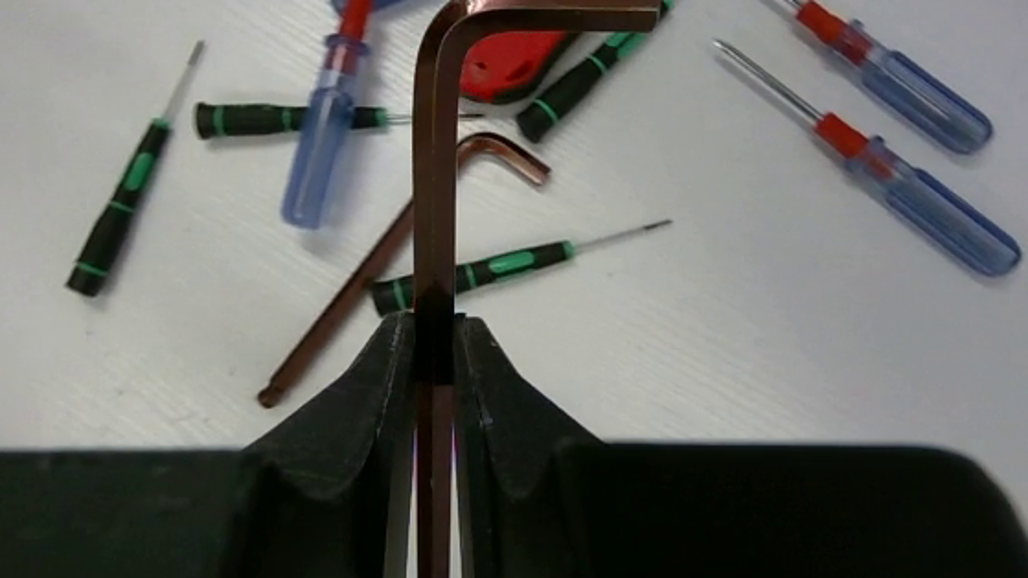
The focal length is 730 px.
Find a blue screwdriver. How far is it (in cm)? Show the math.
Location: (907, 190)
Edge pixels: (719, 49), (1010, 267)
Apparent size = √((1010 - 719)² + (267 - 49)²) = 364 px
True size ≈ 15.9 cm
Depth = focal length × true size / apparent size = 730 × 15.9 / 364 = 31.9 cm
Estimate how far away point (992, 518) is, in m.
0.031
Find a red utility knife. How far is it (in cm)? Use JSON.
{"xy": [506, 65], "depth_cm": 34.7}
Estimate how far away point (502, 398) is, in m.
0.096
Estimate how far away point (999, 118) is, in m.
0.335
